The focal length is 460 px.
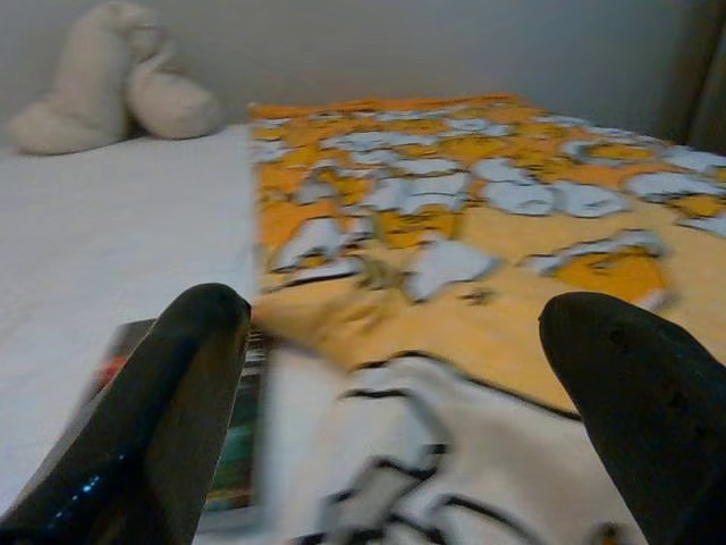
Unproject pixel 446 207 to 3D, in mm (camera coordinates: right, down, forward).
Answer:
(111, -84, 615)

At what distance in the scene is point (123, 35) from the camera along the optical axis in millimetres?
1006

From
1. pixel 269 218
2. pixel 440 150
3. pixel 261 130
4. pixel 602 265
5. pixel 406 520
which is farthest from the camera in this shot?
pixel 261 130

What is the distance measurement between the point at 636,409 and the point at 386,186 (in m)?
0.630

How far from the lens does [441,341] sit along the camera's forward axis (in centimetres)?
31.5

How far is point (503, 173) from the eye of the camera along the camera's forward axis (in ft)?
2.413

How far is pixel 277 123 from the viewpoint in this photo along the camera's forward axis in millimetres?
1123

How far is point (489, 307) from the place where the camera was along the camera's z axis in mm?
338

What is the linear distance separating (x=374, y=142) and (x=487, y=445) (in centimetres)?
76.4

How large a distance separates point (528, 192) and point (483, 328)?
0.394 meters

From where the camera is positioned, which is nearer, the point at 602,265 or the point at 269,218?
the point at 602,265

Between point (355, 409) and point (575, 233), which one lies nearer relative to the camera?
point (355, 409)

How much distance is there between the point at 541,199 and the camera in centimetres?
62.6

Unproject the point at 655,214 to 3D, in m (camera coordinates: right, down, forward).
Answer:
(0.356, -0.069, 0.561)

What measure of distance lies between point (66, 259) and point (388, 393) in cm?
46.3

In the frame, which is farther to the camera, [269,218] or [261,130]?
[261,130]

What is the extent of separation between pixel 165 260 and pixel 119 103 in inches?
28.48

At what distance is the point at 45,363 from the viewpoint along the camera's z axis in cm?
37.4

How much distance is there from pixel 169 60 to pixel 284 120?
287mm

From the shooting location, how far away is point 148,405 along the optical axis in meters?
0.060

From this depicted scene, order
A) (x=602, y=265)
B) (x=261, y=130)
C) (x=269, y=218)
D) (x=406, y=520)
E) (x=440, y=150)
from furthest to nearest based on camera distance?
(x=261, y=130) > (x=440, y=150) > (x=269, y=218) > (x=602, y=265) > (x=406, y=520)

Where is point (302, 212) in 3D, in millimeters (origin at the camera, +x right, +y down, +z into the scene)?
(-77, -74, 594)

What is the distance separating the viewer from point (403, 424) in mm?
275
